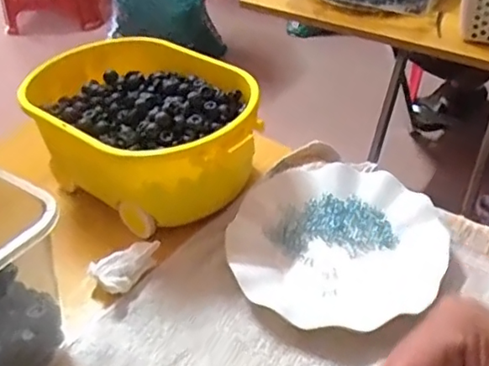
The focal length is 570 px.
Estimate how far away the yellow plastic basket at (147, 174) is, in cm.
56.5
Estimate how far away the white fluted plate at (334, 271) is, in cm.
50.6
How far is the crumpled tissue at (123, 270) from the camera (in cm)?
47.7
